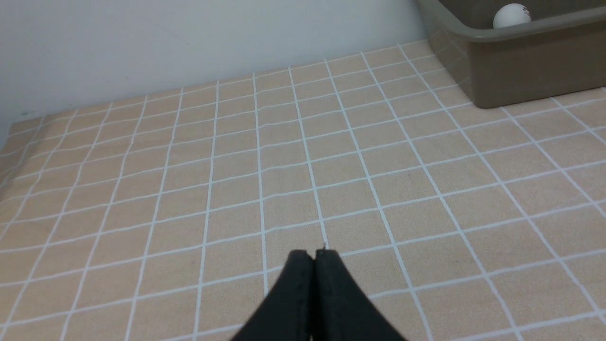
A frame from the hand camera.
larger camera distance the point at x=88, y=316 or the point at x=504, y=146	point at x=504, y=146
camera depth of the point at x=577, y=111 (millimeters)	387
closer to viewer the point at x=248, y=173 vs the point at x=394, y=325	point at x=394, y=325
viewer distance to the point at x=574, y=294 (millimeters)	254
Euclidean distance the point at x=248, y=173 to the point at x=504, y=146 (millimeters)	228
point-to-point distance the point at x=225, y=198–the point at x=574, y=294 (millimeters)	266
